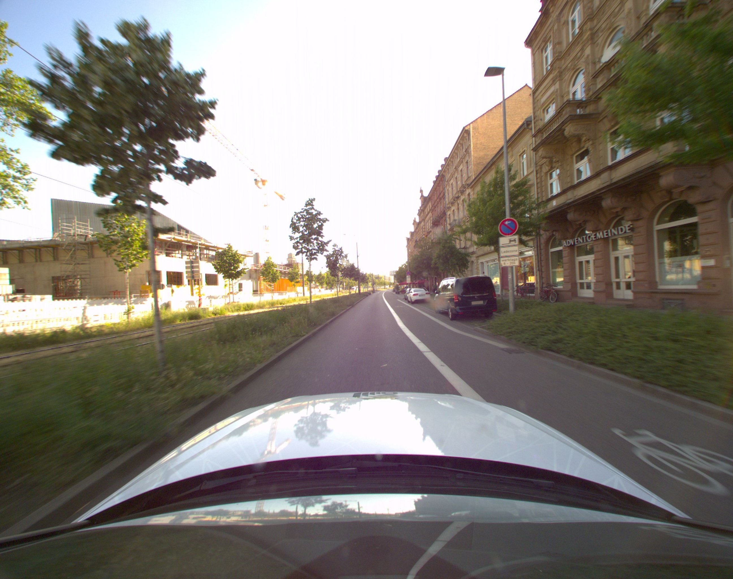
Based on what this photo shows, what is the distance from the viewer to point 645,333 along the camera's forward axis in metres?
4.75

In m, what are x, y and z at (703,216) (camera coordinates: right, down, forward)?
(10.96, -2.33, 9.07)

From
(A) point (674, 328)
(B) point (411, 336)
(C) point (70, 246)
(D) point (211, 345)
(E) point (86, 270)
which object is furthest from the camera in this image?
(E) point (86, 270)

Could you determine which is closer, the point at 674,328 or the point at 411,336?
the point at 674,328

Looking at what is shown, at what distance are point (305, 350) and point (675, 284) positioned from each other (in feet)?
44.8

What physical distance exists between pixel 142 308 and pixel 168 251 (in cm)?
3890

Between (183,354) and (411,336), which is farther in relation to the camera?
(411,336)

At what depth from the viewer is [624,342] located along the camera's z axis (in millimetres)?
4670

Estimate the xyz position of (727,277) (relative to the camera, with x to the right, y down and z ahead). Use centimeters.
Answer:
(1132, -33, 874)

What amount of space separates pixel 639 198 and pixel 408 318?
10589mm

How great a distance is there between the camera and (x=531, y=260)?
2006 centimetres

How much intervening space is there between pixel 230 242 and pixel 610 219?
2829 cm

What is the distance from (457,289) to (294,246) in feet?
27.5

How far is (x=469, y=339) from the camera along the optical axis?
25.0ft

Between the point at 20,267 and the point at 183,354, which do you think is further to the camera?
the point at 20,267

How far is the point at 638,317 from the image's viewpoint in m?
5.18

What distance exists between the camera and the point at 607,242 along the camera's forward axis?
43.1 ft

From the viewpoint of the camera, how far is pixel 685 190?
9.32 meters

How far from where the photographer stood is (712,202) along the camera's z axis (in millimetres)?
8827

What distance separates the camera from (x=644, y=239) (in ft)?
36.6

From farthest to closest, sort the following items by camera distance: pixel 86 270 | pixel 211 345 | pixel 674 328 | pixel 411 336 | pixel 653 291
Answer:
pixel 86 270, pixel 653 291, pixel 411 336, pixel 211 345, pixel 674 328

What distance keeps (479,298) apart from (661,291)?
6.67 meters

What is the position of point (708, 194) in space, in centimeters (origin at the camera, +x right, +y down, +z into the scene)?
(1085, -297, 884)
